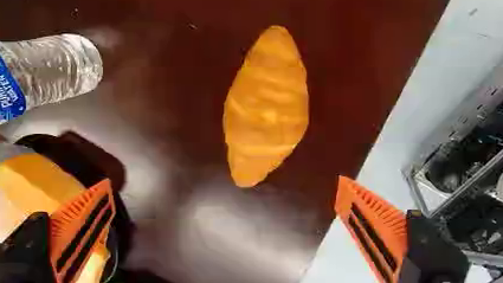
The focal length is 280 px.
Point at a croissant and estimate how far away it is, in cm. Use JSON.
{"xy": [266, 100], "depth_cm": 21.3}
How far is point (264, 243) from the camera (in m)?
0.319
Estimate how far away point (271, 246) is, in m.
0.318
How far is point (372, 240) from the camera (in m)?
0.140
